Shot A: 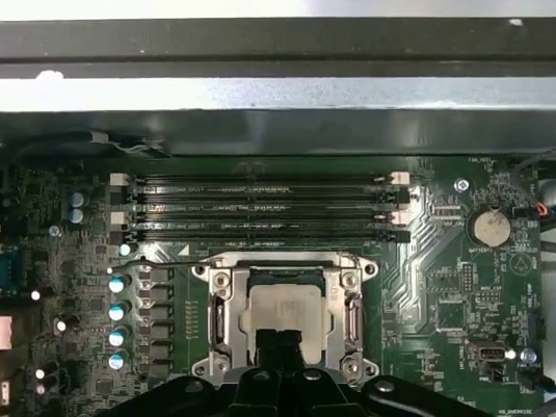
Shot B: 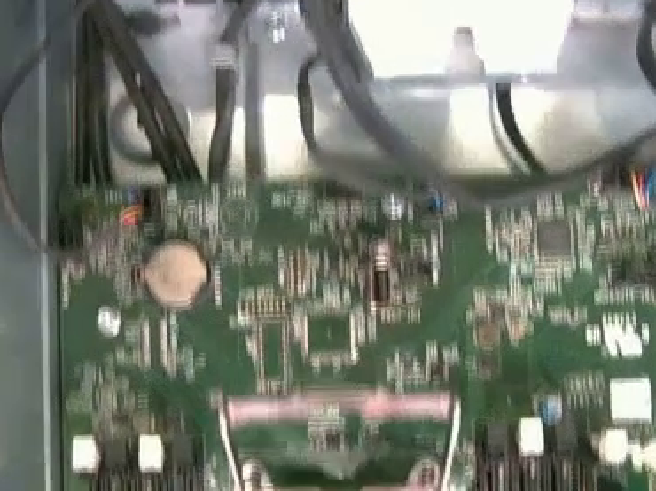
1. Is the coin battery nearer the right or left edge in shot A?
right
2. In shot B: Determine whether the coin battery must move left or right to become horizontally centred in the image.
right
